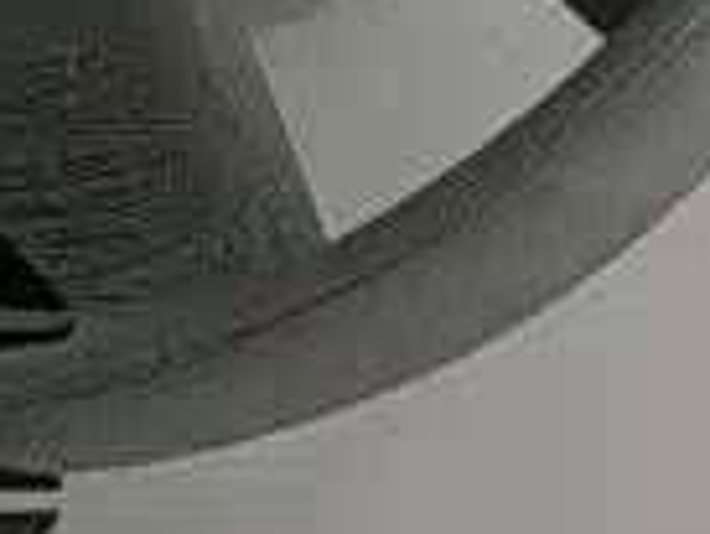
Q1. Tell me which of the wheel seen at (443, 298) and point (619, 365) is more distant from the lens.
A1. In terms of distance to the camera, between the wheel seen at (443, 298) and point (619, 365) the larger belongs to point (619, 365).

Q2. In this picture, how far from the camera is point (292, 38)?
A2. Point (292, 38) is at a depth of 37.2 cm.

Q3. Checking: how far is point (645, 277) from my camera right now?
A3. The camera is separated from point (645, 277) by 33.8 cm.

Q4. Tell me how far into the scene point (665, 375) sits, measured from the camera.
A4. The camera depth at point (665, 375) is 33.4 cm.

Q5. How far away from the viewer does point (173, 90) sit?
A5. From where the picture was taken, point (173, 90) is about 16.0 cm away.

Q6. So is point (334, 484) further from the camera than 20 cm, would you say?
A6. Yes

Q7. What's the distance to point (531, 375) from the camera position?
A7. The distance from the camera to point (531, 375) is 34.3 cm.

